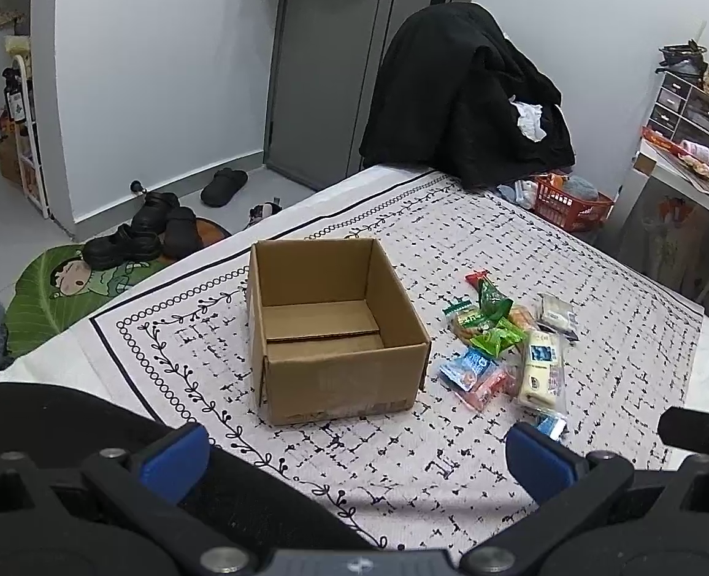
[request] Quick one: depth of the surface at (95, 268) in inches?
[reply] 46.8 inches.
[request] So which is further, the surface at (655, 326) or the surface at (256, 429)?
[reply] Looks like the surface at (655, 326).
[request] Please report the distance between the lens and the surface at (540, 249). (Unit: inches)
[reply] Roughly 29.6 inches from the viewpoint.
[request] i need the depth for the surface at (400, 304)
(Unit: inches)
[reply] Approximately 18.3 inches.
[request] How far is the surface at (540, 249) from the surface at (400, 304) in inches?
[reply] Somewhere around 16.1 inches.
